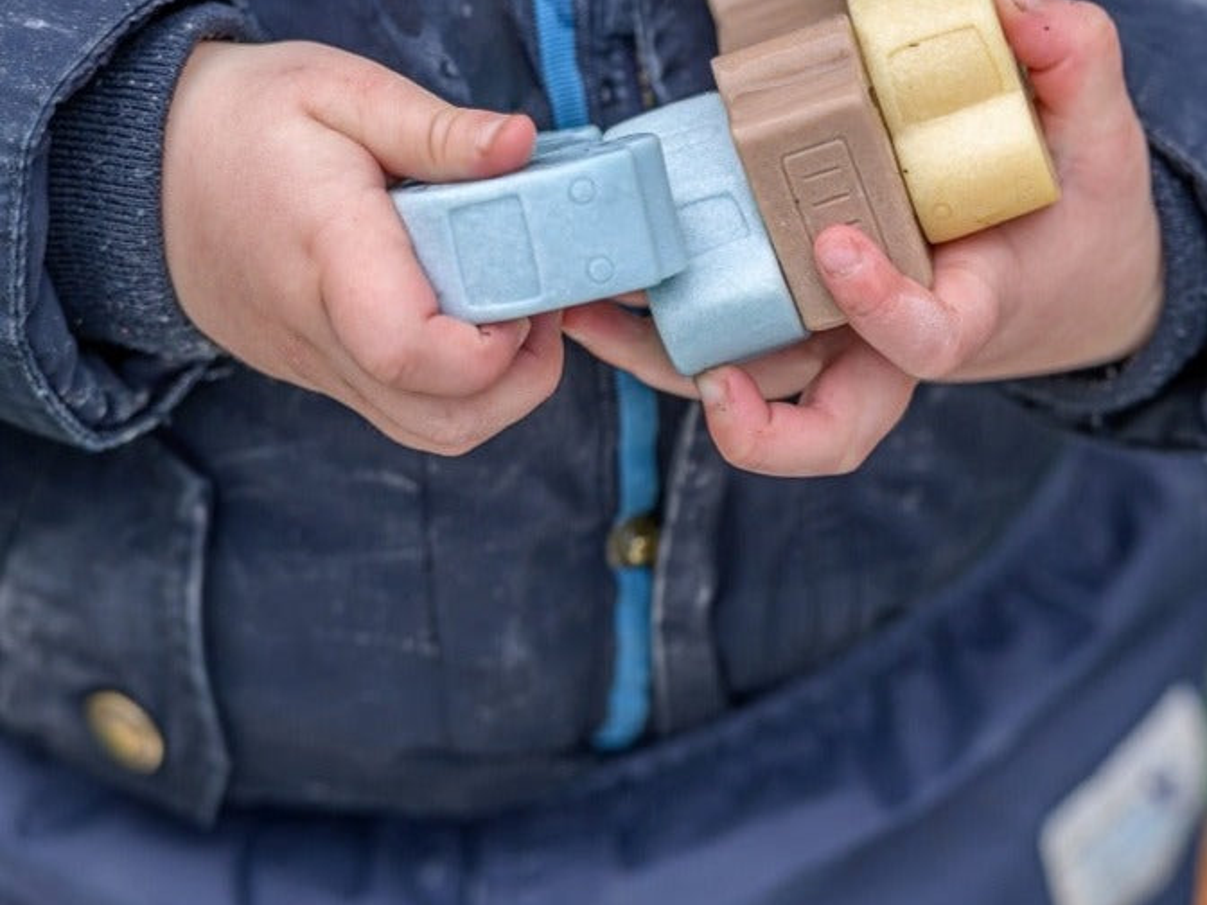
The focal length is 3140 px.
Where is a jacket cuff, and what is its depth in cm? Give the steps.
Position in the image: (126, 193)
Opposite edges: (108, 343), (148, 27)
Span in pixels = √((148 - 108)² + (343 - 27)²) = 319 px
Real span ≈ 5.3 cm
Depth = focal length × real span / span in pixels = 3140 × 5.3 / 319 = 52.2 cm
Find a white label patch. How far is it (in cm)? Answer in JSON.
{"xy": [1128, 819], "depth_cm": 68.6}
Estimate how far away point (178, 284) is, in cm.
52.4
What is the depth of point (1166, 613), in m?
0.69
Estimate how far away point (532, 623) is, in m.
0.61
